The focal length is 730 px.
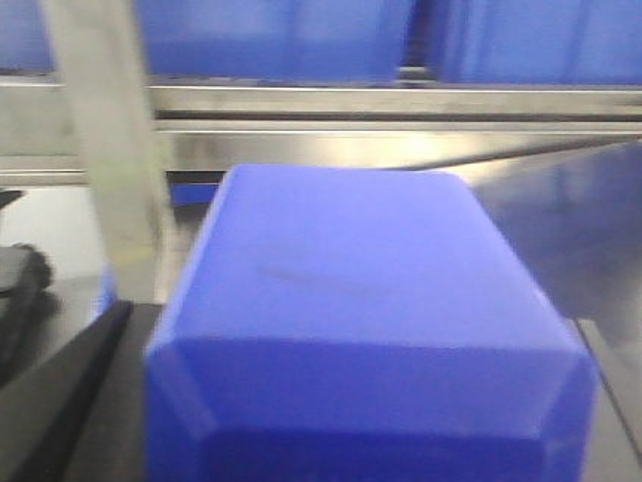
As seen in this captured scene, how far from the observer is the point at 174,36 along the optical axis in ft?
2.205

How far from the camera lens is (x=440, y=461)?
0.224 ft

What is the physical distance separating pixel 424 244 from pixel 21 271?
4.896 feet

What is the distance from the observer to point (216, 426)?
0.067 meters

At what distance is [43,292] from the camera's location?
157.7 cm

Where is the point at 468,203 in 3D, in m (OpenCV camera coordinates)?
(0.023, -0.006, 0.114)

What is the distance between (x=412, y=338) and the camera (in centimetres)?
7.2

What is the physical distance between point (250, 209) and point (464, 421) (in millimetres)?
53

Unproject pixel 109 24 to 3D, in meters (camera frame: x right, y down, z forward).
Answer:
(-0.160, -0.164, 0.553)

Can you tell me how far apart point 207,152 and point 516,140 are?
290 mm

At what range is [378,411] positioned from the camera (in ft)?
0.226

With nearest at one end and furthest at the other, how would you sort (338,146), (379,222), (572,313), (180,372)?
1. (180,372)
2. (379,222)
3. (572,313)
4. (338,146)

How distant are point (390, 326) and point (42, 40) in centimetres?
63.3

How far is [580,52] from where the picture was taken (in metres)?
0.725

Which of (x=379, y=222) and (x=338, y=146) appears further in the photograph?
(x=338, y=146)

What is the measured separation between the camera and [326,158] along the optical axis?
25.64 inches

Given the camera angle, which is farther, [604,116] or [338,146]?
[604,116]

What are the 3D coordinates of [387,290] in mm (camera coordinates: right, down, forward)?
(7, 6, 82)

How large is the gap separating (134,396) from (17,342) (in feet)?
4.620

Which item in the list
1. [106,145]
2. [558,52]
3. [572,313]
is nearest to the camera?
[572,313]

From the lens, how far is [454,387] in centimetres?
6.9

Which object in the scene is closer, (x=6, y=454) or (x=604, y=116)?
(x=6, y=454)

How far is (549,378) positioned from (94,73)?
21.81 inches
